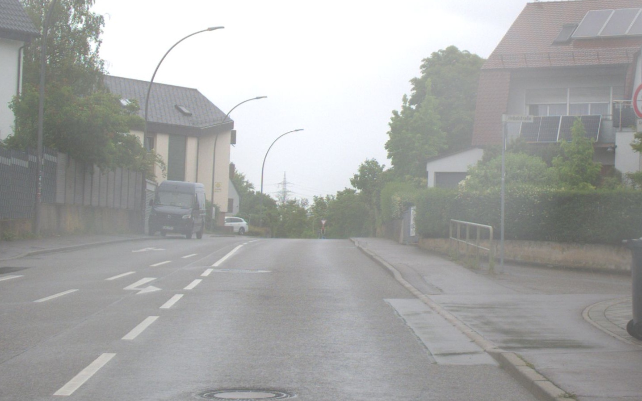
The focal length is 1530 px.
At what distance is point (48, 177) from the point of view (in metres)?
48.7

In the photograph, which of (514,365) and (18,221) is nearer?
(514,365)

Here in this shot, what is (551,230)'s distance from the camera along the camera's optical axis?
39.4 meters

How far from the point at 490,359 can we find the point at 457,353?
0.50 metres

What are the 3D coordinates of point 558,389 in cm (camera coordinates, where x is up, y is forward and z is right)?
(-141, 1150, 178)

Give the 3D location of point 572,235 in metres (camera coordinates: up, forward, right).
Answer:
(-0.89, 39.31, 6.44)

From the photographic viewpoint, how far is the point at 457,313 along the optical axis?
19807 millimetres

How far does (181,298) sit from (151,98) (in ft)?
156

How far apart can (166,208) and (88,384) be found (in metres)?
57.6

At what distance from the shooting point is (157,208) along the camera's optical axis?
72.6 m

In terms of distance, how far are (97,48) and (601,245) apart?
43.7m

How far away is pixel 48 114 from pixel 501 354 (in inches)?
1631

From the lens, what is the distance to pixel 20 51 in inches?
2420

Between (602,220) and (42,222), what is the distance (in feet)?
59.3

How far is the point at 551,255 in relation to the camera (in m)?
39.6

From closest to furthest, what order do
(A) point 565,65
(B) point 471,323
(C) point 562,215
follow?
1. (B) point 471,323
2. (C) point 562,215
3. (A) point 565,65

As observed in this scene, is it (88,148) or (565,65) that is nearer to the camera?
(88,148)

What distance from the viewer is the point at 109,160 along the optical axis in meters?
57.9

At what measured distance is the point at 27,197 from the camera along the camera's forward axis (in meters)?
45.8

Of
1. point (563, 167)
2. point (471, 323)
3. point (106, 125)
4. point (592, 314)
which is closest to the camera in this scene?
point (471, 323)

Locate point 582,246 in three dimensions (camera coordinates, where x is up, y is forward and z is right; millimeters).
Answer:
(-1159, 38992, 6661)

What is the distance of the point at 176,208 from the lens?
69095 mm

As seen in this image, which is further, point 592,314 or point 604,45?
point 604,45
